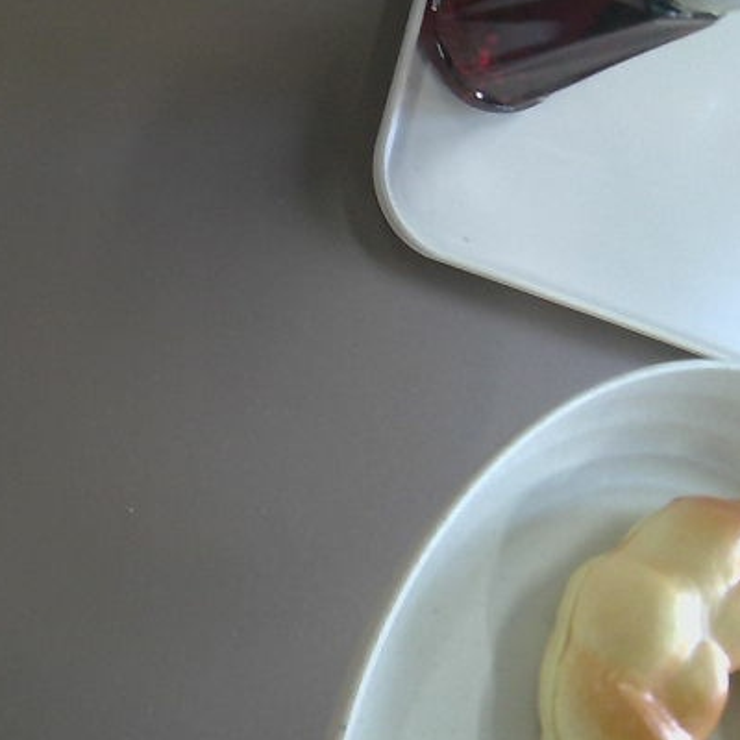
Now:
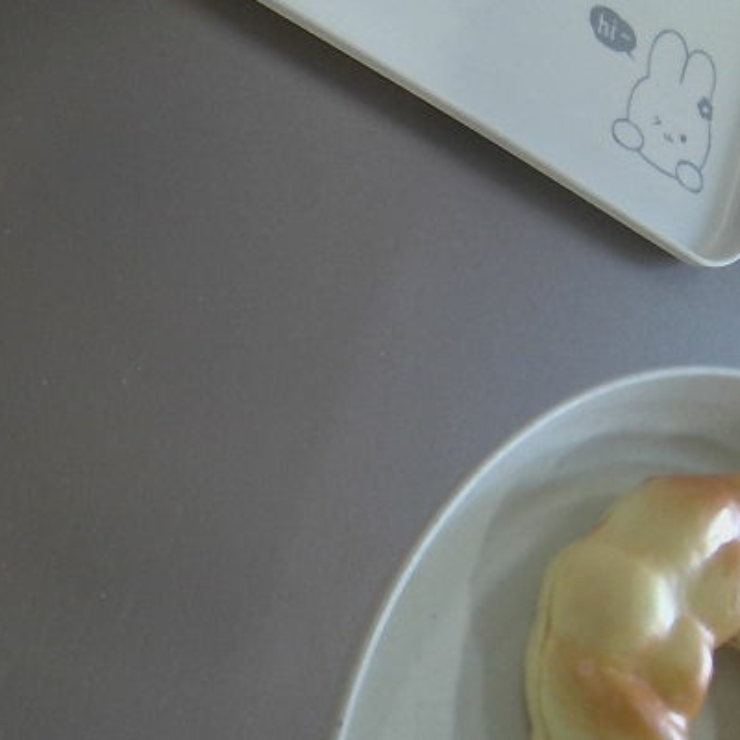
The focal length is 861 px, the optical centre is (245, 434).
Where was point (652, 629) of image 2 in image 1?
moved
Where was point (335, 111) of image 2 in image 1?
[532, 343]
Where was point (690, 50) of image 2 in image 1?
out of view
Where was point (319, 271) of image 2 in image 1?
hidden
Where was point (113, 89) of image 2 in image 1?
[344, 367]
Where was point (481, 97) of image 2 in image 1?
[660, 300]
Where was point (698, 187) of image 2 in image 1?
out of view
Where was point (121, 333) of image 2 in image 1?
[364, 579]
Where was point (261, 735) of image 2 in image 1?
out of view
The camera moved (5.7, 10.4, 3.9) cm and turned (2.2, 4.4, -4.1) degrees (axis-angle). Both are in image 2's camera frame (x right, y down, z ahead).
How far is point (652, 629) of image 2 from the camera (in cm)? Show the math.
Match in image 1: it moved, so can't triangulate
Depth: about 16.6 cm
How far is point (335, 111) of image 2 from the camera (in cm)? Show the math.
Match in image 1: (532, 343)
Lens distortion: small
Corrected for the turn = (532, 343) rotated by (-2.2, -4.4, 4.1) degrees = (464, 396)
Parallax in y = 396 - 111 = 285 px
Pixels from centre = 396 - 434 = -38 px
Depth = (focal length * move down - pixels from centre * move ahead) / parallax = (861 * 10.4 - (-38) * 3.9) / 285 = (8954.4 - (-148.2)) / 285 = 9102.6 / 285 = 31.9 cm
